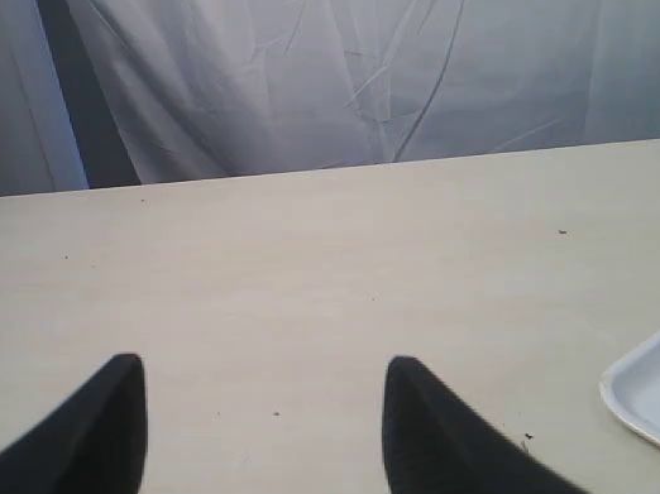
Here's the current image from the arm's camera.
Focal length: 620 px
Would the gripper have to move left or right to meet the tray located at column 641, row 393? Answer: right
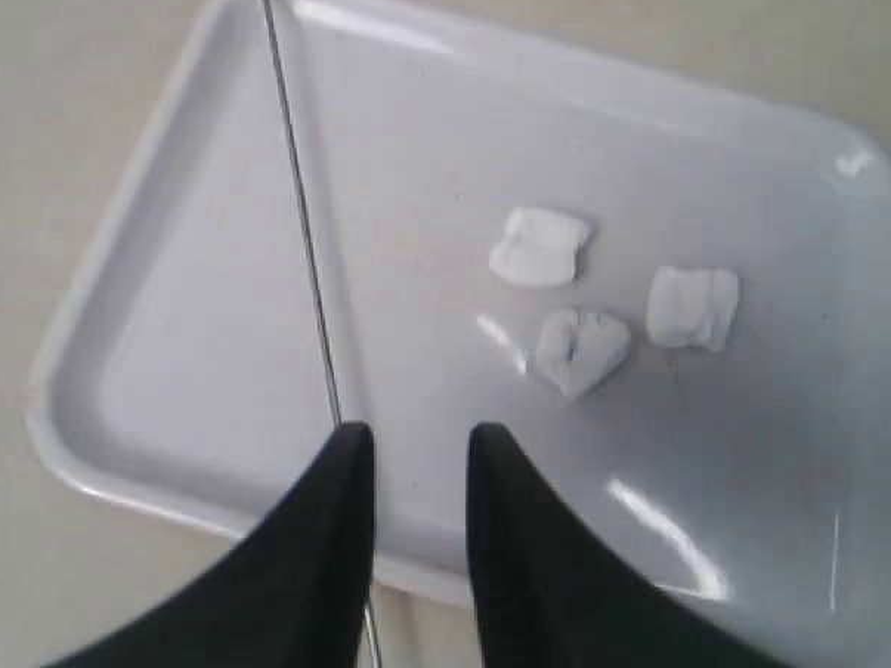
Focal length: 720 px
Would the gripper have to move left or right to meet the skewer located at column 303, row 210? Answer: left
